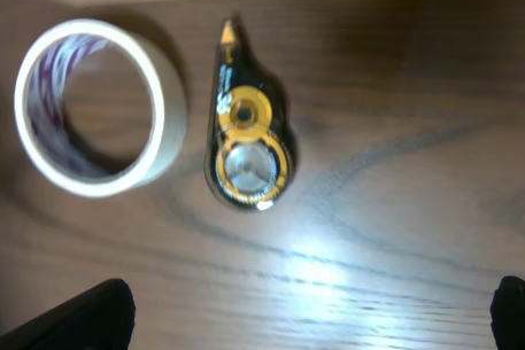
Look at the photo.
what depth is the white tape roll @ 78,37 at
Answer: Around 0.195 m
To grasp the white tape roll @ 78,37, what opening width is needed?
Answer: Around 0.089 m
